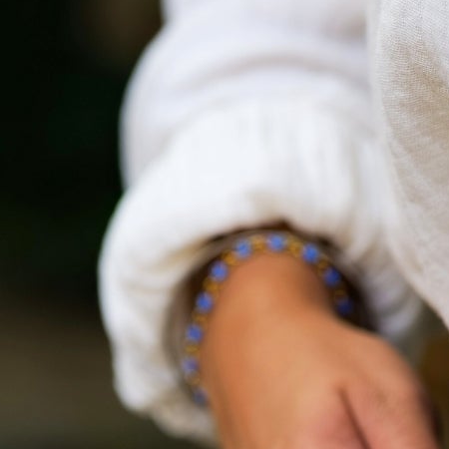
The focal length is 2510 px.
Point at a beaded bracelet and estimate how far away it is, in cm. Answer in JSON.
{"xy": [236, 261], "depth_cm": 75.2}
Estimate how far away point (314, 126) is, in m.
0.750
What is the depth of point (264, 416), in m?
0.716
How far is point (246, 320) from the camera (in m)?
0.739
